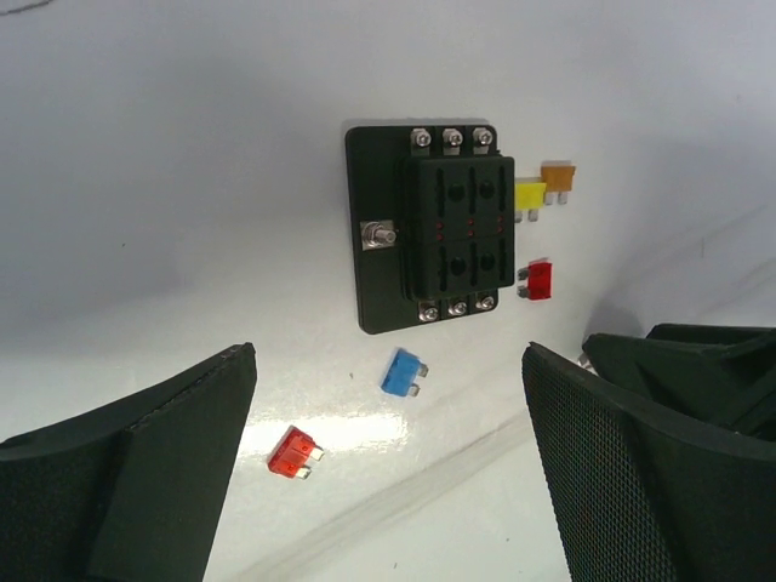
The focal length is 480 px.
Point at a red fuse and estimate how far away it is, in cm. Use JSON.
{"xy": [292, 454], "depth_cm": 20.1}
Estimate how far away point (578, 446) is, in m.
0.11
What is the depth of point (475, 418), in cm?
24.4
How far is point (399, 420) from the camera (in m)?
0.22
